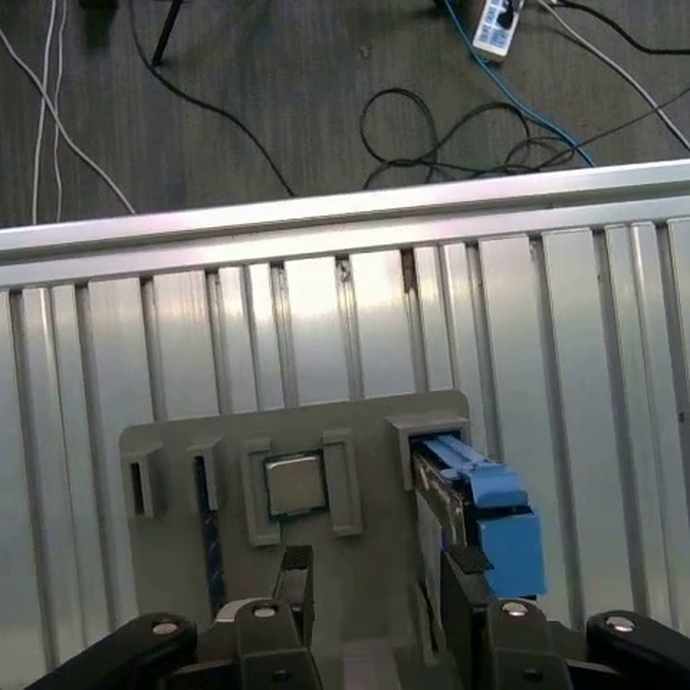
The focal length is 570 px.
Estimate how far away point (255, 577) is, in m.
0.33
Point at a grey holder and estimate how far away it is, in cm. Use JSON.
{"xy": [319, 420], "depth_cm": 33.7}
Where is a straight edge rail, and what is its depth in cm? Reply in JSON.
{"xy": [319, 216], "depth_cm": 34.8}
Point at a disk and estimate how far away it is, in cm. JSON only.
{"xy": [476, 496], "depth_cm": 18.6}
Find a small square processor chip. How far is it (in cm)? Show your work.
Pixel: (292, 485)
Edges: (292, 456), (298, 513)
Apparent size = √((298 − 292)² + (513 − 456)²) = 57 px
True size ≈ 3.3 cm
Depth = focal length × true size / apparent size = 570 × 3.3 / 57 = 33.0 cm
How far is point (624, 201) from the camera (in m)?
0.35
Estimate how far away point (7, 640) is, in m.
0.34
